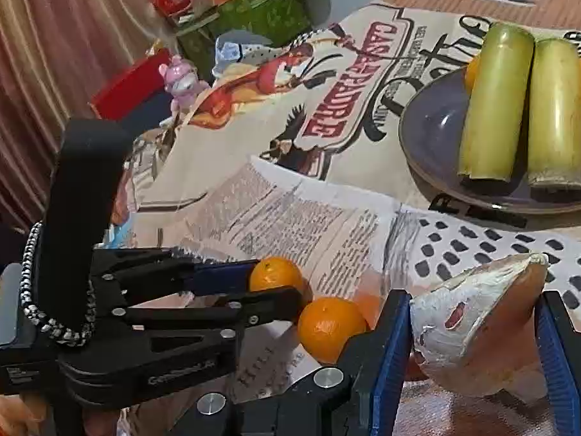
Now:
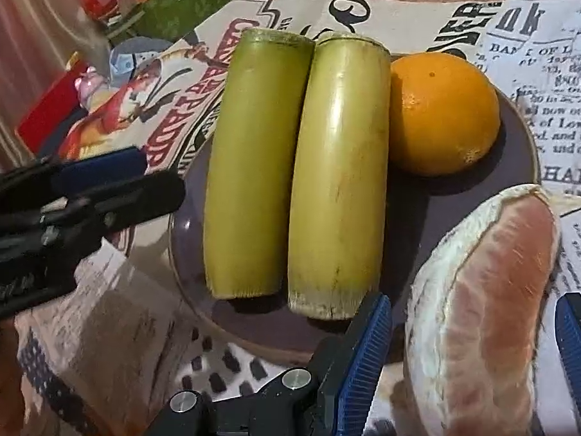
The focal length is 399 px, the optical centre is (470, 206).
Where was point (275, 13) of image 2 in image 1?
[409, 21]
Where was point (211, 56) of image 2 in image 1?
[358, 47]
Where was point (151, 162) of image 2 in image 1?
[334, 116]
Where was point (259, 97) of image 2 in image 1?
[514, 62]
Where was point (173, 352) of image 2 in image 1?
[403, 234]
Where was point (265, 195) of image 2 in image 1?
[516, 119]
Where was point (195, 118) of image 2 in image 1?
[371, 89]
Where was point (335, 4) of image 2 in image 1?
[464, 21]
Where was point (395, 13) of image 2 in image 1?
hidden
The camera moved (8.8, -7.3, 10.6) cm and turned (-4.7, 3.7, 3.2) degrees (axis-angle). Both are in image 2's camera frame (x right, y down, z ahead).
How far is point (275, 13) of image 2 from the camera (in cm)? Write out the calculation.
In image 1: (409, 21)
Lens distortion: too large to triangulate
Depth by eye ≈ 36.7 cm
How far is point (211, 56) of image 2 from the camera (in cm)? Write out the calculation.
In image 1: (358, 47)
Lens distortion: too large to triangulate
Depth by eye ≈ 32.9 cm
